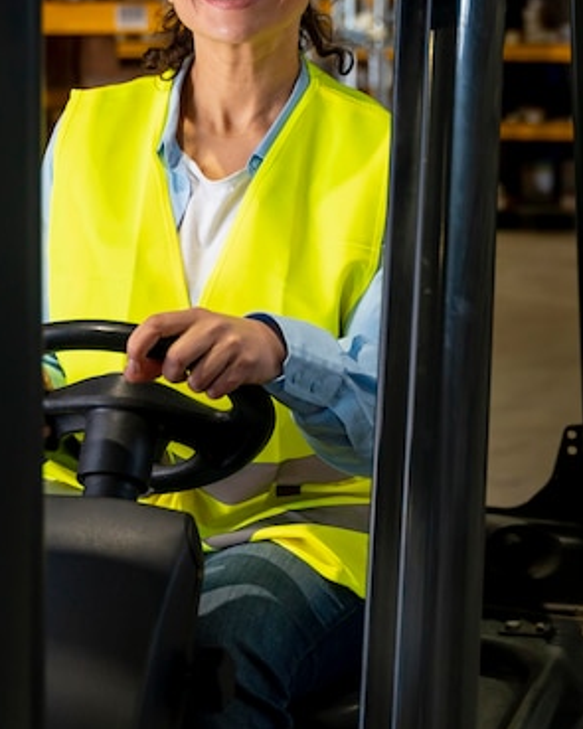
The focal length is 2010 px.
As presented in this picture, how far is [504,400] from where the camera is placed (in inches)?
333

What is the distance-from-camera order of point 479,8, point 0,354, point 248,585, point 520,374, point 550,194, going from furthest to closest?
point 550,194 → point 520,374 → point 248,585 → point 479,8 → point 0,354

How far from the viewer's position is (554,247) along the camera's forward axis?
1277 centimetres

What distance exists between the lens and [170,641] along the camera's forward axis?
74.6 inches

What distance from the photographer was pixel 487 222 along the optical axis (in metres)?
1.69

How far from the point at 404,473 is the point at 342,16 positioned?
7.38m

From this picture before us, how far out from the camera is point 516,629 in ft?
9.05

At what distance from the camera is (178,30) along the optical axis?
2.78 meters

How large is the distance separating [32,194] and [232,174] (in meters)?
1.48

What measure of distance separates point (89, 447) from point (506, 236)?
1133 cm

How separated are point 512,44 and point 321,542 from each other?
11.5 metres

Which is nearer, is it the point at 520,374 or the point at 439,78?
the point at 439,78

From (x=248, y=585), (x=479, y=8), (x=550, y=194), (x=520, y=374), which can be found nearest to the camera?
(x=479, y=8)

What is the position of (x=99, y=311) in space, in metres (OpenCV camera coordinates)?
(-0.24, -0.07, 2.52)

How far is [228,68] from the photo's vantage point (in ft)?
8.48

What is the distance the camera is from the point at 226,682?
1.93 meters

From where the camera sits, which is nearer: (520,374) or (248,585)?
(248,585)

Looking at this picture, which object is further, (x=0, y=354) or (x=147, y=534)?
(x=147, y=534)

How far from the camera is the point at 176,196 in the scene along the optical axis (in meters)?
2.58

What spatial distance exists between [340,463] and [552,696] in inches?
16.6

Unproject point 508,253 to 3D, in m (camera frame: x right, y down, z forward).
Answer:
(1.35, -0.69, 12.49)

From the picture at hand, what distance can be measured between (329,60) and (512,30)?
10.9 meters

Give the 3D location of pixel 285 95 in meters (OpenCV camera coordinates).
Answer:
(-0.01, -0.35, 2.62)
